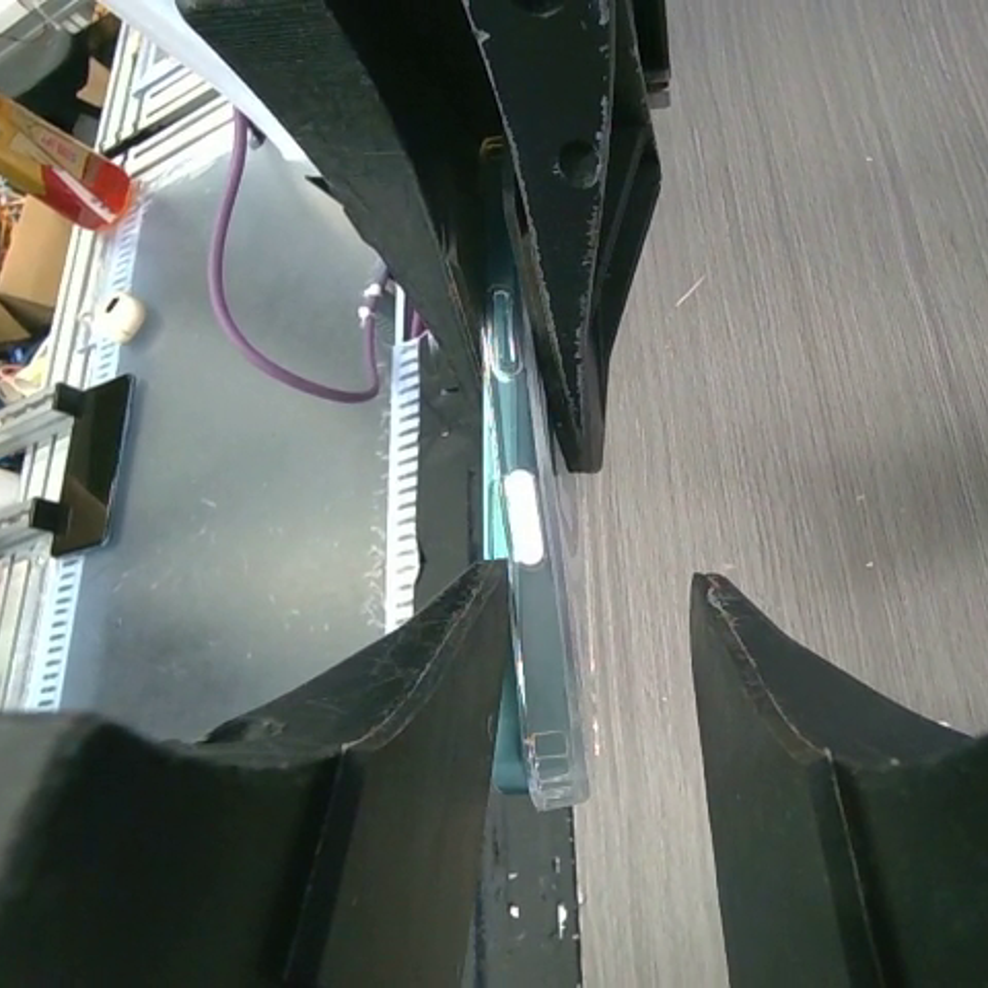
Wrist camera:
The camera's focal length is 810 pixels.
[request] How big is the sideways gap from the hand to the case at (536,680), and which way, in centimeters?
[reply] left 1.1 cm
